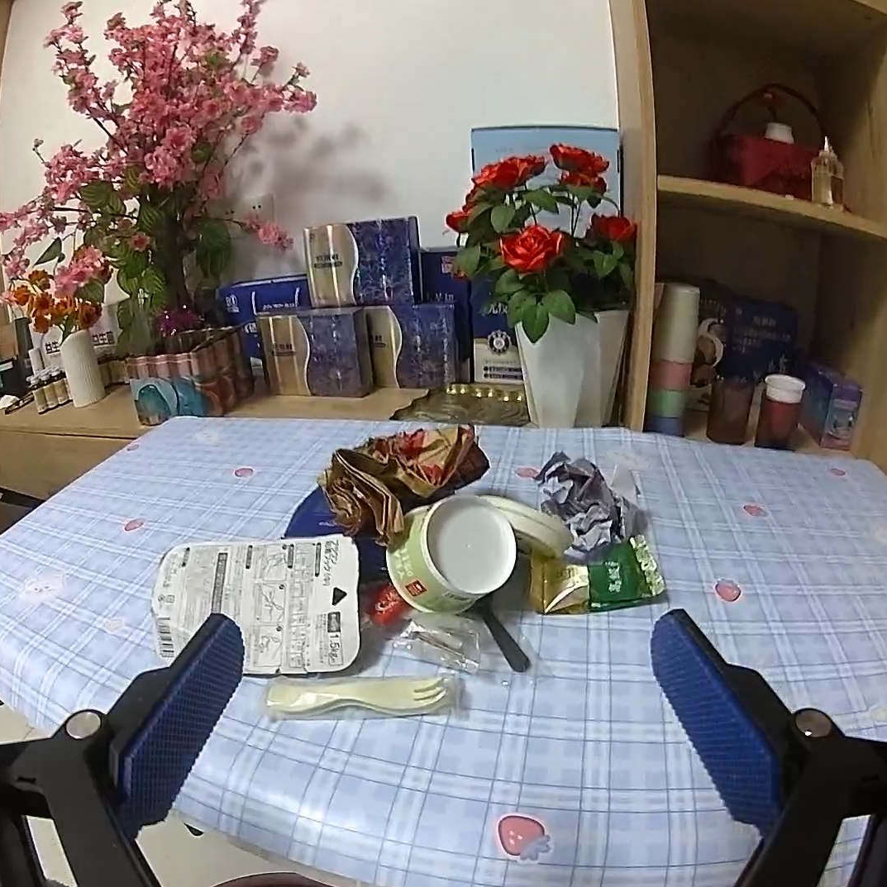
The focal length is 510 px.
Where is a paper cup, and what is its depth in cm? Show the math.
Location: (455, 553)
Edges: (397, 590), (505, 518)
Size in the image = √((505 − 397)² + (590 − 518)²) = 130 px
Actual size ≈ 9.4 cm
Distance from the camera = focal length × actual size / size in the image = 510 × 9.4 / 130 = 36.9 cm
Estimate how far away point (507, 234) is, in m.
0.592
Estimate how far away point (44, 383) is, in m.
1.073
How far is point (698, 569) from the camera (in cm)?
41.2
